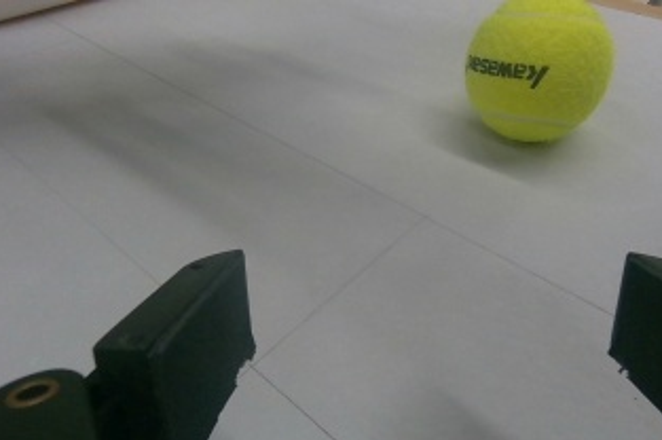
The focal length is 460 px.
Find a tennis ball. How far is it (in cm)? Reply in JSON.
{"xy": [540, 56], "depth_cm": 18.9}
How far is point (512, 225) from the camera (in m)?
0.192
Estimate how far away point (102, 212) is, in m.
0.195
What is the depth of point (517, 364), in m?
0.147
